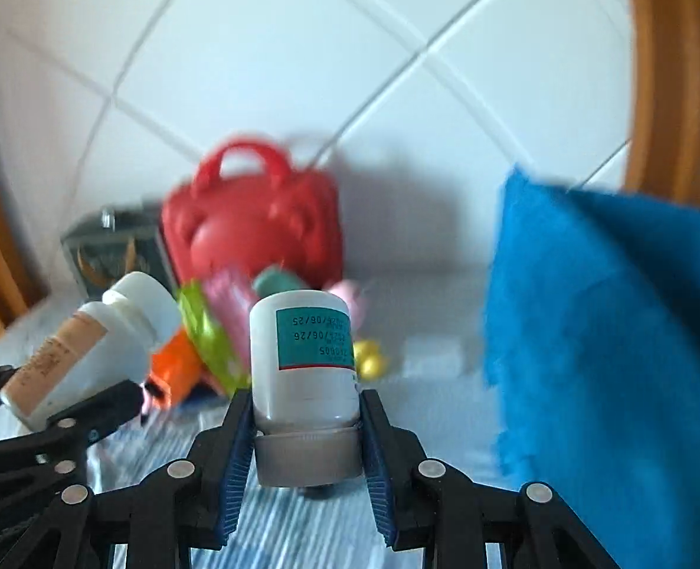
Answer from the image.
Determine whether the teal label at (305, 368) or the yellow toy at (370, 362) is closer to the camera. teal label
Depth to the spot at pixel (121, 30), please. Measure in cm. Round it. 46
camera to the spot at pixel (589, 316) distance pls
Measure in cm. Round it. 19
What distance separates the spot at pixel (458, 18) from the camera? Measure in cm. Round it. 48
